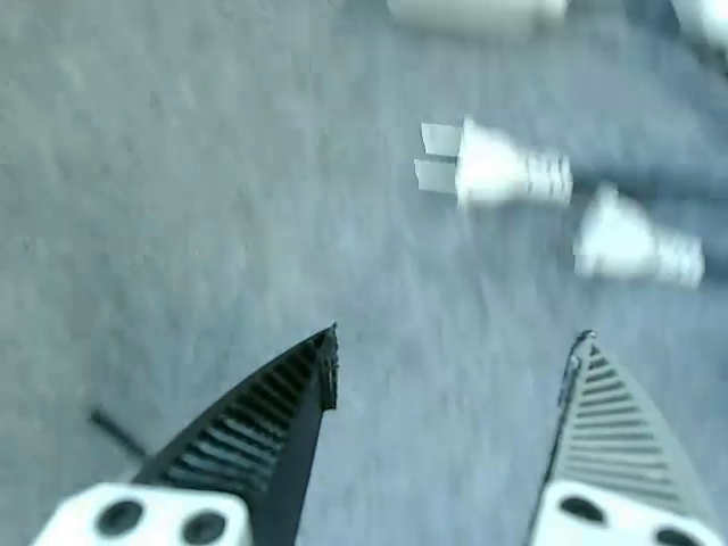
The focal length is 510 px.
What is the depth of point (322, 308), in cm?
22.0
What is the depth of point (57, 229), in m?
0.246
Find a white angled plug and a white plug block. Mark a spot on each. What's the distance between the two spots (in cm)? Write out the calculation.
White angled plug: pixel (620, 245), depth ≈ 18.6 cm
White plug block: pixel (496, 173), depth ≈ 19.2 cm
Difference across the image ≈ 5.1 cm
Depth difference = 19.2 - 18.6 = 0.6 cm
Straight-line distance = sqrt(difference across the image^2 + depth difference^2) = sqrt(5.1^2 + 0.6^2) = 5.1 cm
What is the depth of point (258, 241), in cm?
22.1
